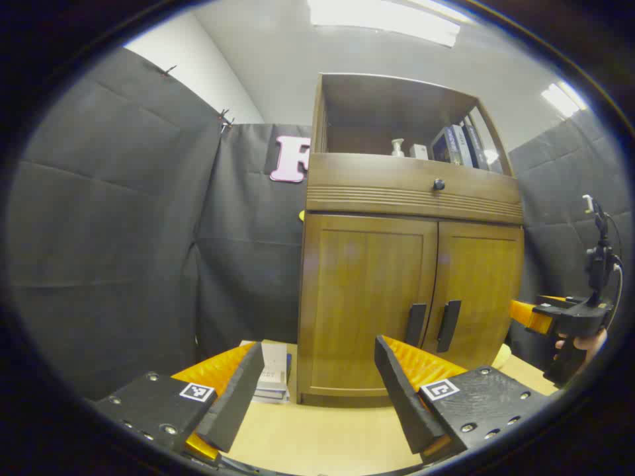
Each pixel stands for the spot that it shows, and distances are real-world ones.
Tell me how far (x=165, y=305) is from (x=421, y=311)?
0.86 meters

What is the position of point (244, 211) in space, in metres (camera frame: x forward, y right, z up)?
(0.847, -0.307, 0.126)

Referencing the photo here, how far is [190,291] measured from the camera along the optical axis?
775 mm

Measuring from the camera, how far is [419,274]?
347 mm

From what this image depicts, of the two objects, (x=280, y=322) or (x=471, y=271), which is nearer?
(x=471, y=271)

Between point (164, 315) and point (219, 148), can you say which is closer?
point (164, 315)

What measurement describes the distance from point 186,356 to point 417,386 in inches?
40.71

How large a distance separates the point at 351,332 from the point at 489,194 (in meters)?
0.44

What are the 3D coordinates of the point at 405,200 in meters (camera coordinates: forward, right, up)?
(0.357, 0.161, 0.078)

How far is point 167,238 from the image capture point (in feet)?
2.22

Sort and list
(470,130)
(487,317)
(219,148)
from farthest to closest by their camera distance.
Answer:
(219,148) > (470,130) > (487,317)

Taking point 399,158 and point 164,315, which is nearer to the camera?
point 399,158

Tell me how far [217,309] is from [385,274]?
30.11 inches

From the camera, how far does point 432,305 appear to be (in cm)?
33.1

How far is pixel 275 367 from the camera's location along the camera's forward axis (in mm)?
485

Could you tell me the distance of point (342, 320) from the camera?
362mm

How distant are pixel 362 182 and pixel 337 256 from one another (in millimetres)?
160

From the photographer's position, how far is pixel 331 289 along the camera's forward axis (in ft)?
1.19

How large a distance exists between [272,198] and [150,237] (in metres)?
0.53

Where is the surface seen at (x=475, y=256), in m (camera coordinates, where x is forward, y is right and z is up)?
(0.329, 0.311, -0.039)

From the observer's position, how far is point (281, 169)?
34.85 inches

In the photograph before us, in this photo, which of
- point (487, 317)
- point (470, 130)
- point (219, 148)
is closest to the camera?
point (487, 317)

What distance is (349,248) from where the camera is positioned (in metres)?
0.36
